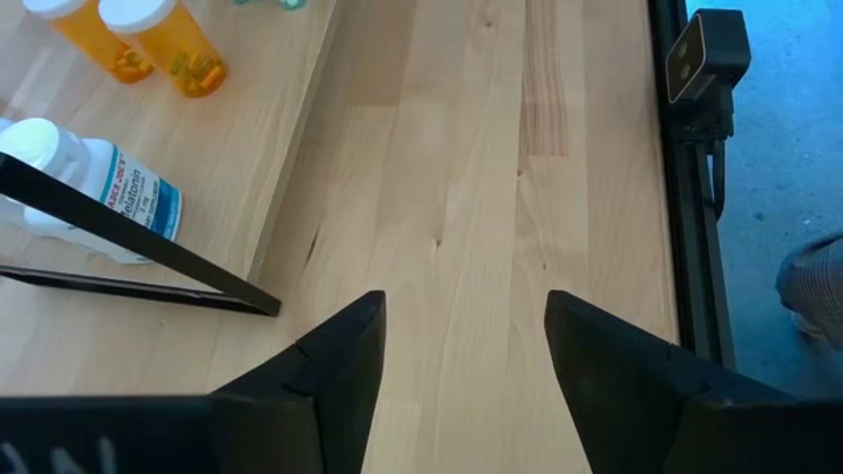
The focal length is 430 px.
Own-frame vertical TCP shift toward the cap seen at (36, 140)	Up
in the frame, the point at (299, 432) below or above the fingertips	Below
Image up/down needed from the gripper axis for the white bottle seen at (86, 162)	Up
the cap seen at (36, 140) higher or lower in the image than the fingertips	Higher
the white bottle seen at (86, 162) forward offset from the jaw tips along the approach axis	10.7 cm
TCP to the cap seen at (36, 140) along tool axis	9.9 cm
